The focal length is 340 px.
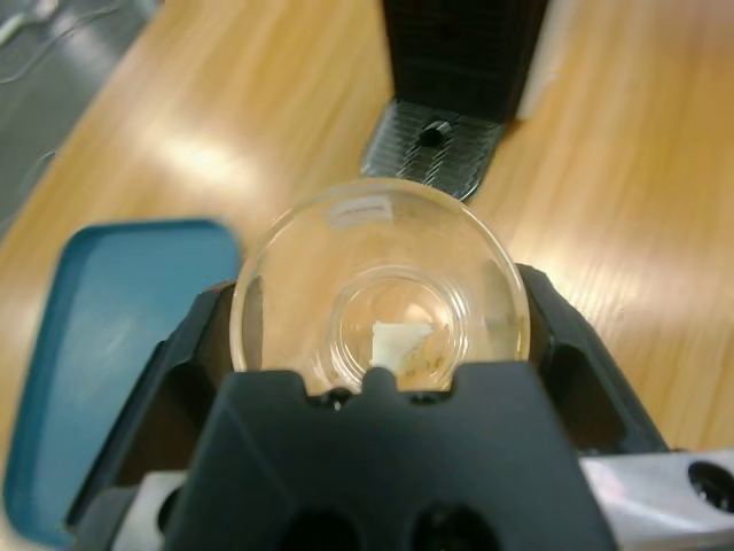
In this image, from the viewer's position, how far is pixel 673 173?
22.3cm

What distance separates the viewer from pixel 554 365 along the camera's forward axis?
81 millimetres

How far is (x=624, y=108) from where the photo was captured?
0.241m

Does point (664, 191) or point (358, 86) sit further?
point (358, 86)

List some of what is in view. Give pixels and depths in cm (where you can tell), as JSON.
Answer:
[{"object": "teal tray", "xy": [104, 346], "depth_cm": 26.5}, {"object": "clear glass", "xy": [379, 288]}]

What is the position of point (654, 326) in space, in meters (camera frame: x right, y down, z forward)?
(0.168, 0.017, 0.203)

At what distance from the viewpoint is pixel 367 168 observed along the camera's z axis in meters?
0.238

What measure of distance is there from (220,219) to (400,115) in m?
0.164

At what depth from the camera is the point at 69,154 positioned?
1.097 ft

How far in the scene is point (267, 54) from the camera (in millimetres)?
319

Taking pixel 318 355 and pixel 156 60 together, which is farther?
pixel 156 60

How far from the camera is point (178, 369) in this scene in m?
0.078

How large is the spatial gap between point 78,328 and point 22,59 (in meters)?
2.629

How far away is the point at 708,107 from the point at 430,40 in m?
0.206

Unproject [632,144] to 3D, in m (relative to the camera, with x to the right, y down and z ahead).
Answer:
(0.178, -0.106, 0.233)

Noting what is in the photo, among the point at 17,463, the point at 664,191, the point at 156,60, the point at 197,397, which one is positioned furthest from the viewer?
the point at 156,60

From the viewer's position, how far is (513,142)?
0.819ft

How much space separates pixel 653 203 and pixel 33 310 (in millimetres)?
491
